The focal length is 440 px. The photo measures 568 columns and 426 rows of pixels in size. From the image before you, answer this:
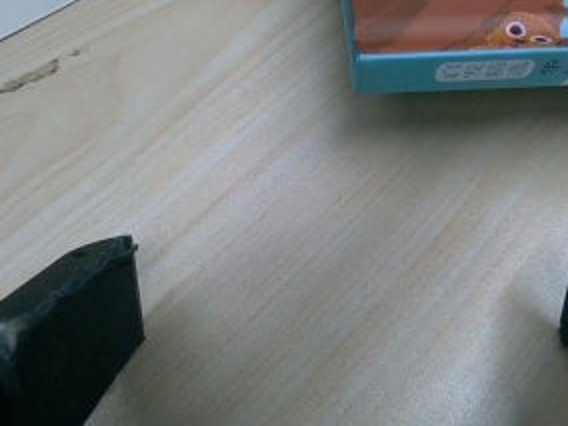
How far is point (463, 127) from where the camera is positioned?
12.0 centimetres

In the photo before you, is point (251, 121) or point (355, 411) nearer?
point (355, 411)

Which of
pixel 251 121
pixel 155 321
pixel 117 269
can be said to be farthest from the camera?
pixel 251 121

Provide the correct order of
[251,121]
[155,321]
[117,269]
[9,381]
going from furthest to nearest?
[251,121] → [155,321] → [117,269] → [9,381]

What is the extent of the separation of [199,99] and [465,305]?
9.2 centimetres

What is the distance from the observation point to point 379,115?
0.124 m

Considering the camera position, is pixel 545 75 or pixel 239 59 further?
pixel 239 59

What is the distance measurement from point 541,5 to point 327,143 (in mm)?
58

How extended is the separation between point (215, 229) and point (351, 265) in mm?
35

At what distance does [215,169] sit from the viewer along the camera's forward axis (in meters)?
0.118

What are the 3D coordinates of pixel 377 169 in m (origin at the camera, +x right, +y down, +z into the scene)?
(0.025, -0.012, 0.115)

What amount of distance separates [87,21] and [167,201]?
0.255ft

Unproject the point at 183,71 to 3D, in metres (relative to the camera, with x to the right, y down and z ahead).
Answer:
(-0.030, -0.043, 0.135)

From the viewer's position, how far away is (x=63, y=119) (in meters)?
0.129

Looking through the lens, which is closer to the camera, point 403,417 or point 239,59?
point 403,417

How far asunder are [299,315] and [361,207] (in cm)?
3.2

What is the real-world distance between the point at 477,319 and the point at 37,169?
118 millimetres

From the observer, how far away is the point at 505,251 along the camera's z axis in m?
0.102

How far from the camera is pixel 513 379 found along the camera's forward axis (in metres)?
0.088

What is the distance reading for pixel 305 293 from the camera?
100 millimetres

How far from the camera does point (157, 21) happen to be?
0.147m

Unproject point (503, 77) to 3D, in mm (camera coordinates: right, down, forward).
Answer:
(46, -28, 88)

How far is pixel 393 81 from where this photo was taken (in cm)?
8.9
